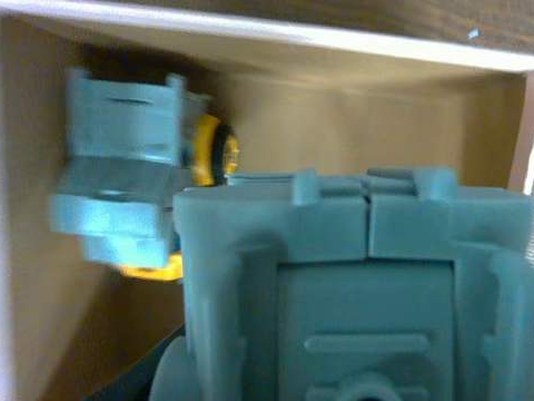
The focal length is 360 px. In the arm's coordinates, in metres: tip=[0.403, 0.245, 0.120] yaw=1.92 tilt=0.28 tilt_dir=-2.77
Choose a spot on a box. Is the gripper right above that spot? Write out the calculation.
Box: at (342, 100)
Going straight down, the gripper lands at: (322, 226)
Offset right in the image ≈ 0.011 m
Offset up in the image ≈ 0.073 m
Image right, in the arm's axes = (cos(yaw), sin(yaw)) = (cos(1.92), sin(1.92)) = (-0.342, 0.940)
Image up, in the arm's axes = (-sin(yaw), cos(yaw)) = (-0.940, -0.342)
Move = offset right × image right + offset up × image up = 0.011 × (-0.342, 0.940) + 0.073 × (-0.940, -0.342) = (-0.072, -0.015) m
Goal = tip + move = (0.403, 0.245) + (-0.072, -0.015) = (0.331, 0.230) m
Length of the move = √((-0.072)² + (-0.015)²) = 0.074 m
Lined up (within 0.02 m)? 0.074 ≥ 0.02, so no
